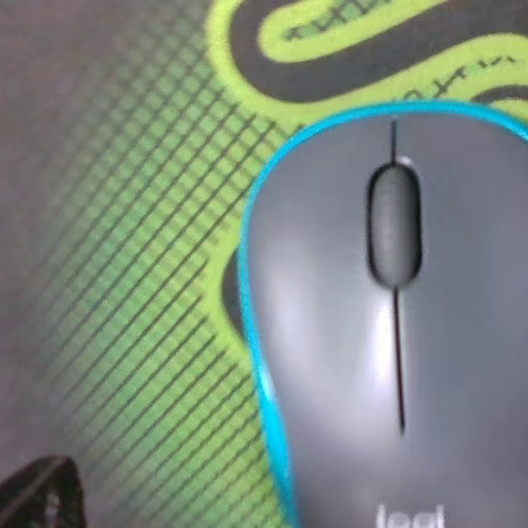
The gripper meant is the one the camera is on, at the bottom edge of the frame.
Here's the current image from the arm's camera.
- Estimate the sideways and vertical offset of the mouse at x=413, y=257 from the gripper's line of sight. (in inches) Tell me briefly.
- Roughly 0.2 in to the right and 1.4 in up.
